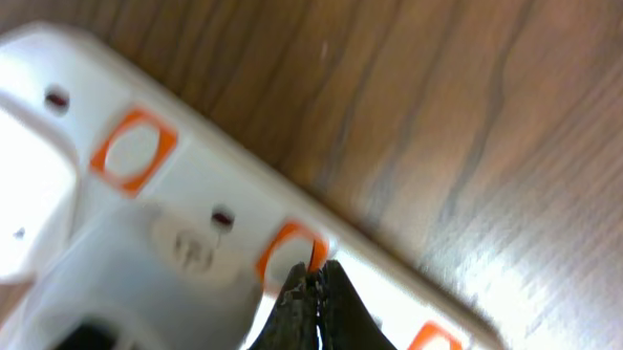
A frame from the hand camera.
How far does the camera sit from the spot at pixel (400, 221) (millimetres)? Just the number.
118
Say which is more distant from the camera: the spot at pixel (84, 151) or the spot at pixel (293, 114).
spot at pixel (293, 114)
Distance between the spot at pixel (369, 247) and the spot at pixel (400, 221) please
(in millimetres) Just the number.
14
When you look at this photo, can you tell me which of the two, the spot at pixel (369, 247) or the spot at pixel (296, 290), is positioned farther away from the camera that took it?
spot at pixel (369, 247)
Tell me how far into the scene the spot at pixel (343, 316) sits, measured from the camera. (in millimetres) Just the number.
66
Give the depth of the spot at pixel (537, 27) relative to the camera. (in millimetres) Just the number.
100
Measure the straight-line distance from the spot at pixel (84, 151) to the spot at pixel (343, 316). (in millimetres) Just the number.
79
